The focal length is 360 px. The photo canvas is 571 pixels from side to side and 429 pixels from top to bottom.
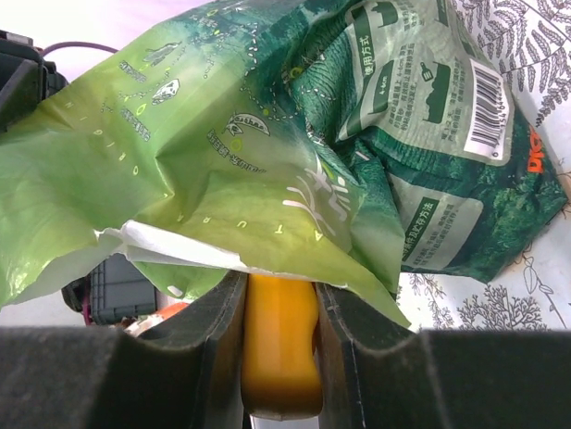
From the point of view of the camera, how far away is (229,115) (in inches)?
5.23

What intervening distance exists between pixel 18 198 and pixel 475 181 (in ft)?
0.538

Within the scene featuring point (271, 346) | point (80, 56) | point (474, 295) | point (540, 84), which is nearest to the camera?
point (271, 346)

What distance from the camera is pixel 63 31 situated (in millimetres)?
582

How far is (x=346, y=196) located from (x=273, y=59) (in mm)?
58

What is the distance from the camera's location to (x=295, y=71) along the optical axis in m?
0.144

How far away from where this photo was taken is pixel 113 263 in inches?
85.42

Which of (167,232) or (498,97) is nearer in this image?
(167,232)

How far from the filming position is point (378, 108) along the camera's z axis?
135mm

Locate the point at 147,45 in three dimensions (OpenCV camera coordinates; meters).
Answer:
(-0.061, -0.074, 0.159)

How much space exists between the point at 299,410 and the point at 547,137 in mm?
151

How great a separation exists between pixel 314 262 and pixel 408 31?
0.326 ft

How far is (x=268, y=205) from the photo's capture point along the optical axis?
0.122 metres

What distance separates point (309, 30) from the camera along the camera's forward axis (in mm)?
142

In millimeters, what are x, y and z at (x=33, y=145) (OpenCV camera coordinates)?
(-99, -27, 142)

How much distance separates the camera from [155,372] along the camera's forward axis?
0.045 meters

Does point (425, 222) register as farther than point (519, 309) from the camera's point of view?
No

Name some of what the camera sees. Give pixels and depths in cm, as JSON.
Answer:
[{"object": "yellow-orange scoop", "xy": [279, 339], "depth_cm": 9.5}]
